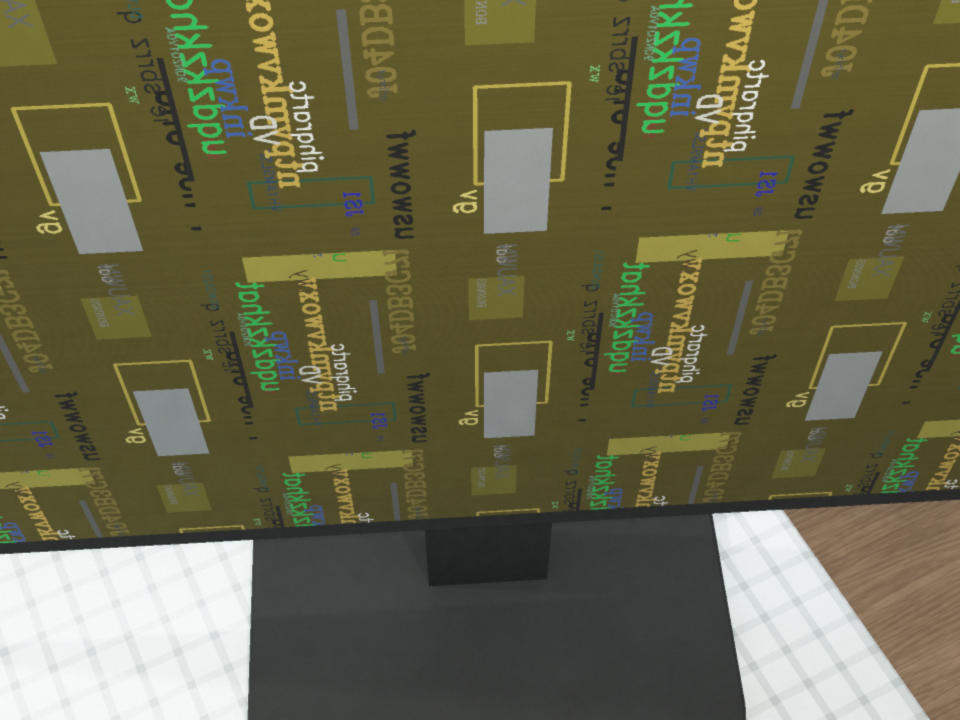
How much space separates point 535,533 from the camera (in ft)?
1.991

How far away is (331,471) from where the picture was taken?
1.739 feet

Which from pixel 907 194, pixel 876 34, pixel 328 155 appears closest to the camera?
pixel 876 34

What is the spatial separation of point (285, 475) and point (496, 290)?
5.39 inches

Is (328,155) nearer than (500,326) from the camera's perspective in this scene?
Yes

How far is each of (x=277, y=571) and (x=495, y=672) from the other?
4.45 inches

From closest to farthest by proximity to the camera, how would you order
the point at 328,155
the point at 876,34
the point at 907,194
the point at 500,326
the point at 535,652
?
the point at 876,34, the point at 328,155, the point at 907,194, the point at 500,326, the point at 535,652

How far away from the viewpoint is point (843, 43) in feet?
1.183

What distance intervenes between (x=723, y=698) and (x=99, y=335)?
0.326m

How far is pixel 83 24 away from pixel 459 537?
32.2 cm

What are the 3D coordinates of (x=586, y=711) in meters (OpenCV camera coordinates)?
(0.047, 0.155, 0.612)

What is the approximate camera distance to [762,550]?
2.186 feet

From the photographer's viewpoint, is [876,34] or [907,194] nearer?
[876,34]

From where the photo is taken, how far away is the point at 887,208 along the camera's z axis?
0.419 m

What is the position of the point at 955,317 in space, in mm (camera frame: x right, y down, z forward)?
(161, -14, 470)

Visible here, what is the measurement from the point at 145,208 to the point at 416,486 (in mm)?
188

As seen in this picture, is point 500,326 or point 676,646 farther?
point 676,646

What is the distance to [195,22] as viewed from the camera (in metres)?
0.341

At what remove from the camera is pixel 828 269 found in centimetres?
44.2

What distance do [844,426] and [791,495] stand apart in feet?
0.180

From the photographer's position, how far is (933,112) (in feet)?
1.262

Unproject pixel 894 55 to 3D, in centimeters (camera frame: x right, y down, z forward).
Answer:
(10.9, -8.0, 36.5)

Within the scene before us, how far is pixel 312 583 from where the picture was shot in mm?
646
